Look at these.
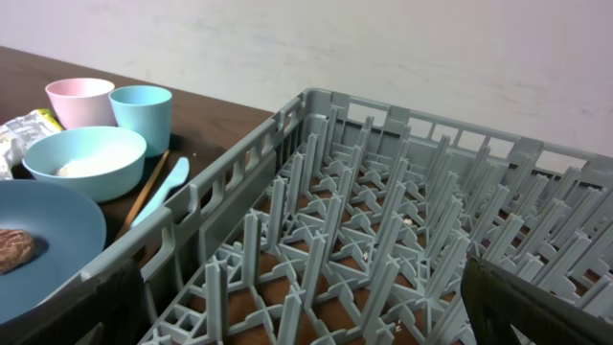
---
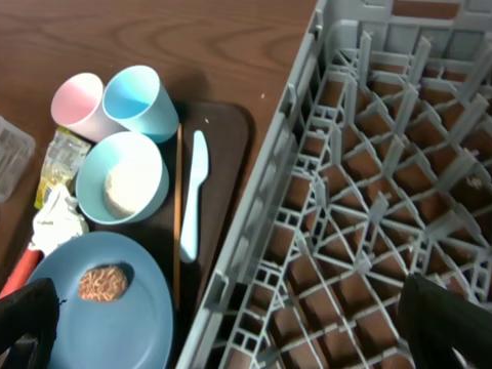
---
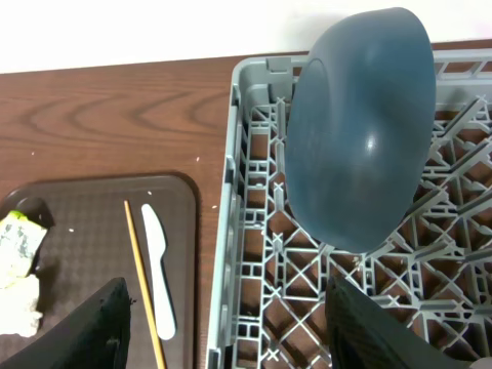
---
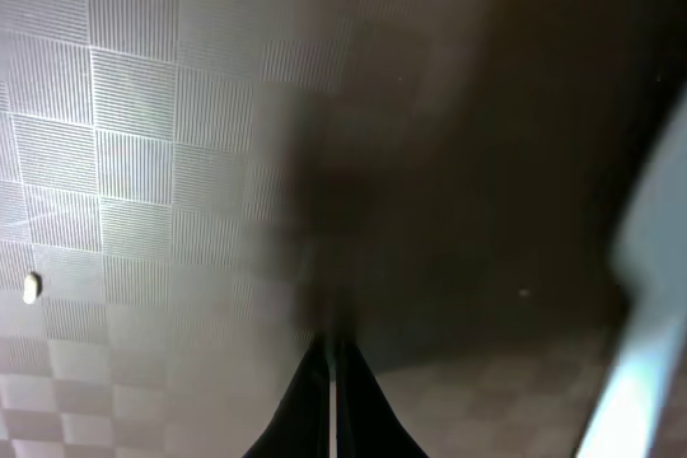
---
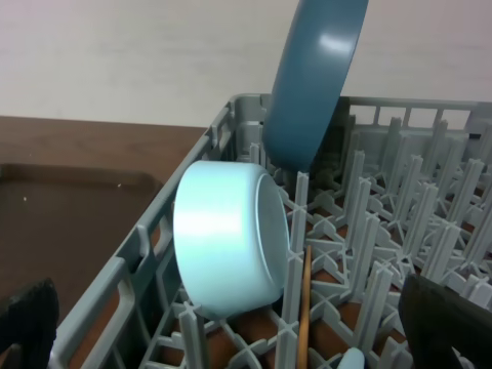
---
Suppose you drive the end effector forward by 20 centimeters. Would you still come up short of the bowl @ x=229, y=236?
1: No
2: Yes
1
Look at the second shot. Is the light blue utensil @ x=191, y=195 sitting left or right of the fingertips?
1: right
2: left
2
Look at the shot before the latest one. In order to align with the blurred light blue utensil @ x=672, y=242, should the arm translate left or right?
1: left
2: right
2
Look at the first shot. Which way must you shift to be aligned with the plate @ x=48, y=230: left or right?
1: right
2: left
2
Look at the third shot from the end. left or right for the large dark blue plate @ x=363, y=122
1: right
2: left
1
